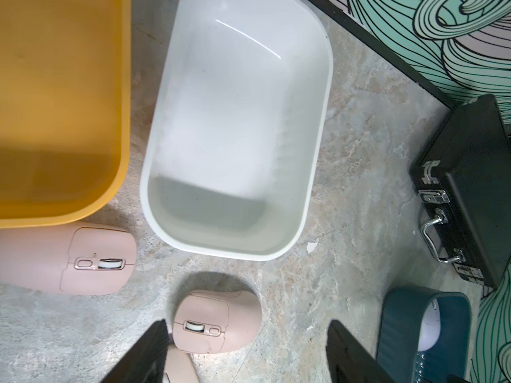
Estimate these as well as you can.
If the left and right halves of the photo were swapped, would the part of the yellow tub near [22, 96] end up in the left half? Format: JSON
Answer: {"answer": "no"}
With sorted(objs, key=lambda o: o.x), would the yellow tub near [22, 96] appear before or after a detection at the image's centre column? Format: JSON
Answer: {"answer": "before"}
